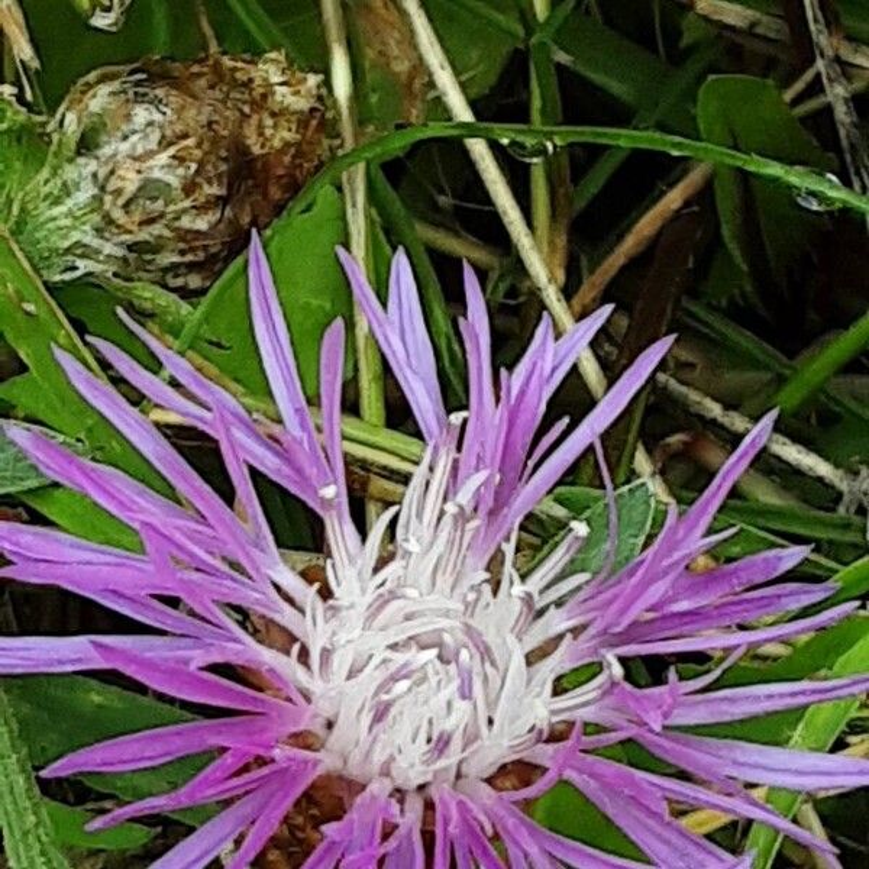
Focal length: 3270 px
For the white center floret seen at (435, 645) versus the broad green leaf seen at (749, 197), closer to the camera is the white center floret.
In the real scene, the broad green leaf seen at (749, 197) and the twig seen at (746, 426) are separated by 16mm, point to point.
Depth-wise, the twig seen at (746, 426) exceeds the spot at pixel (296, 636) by 33mm.
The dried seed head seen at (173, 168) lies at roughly 184mm from the camera.
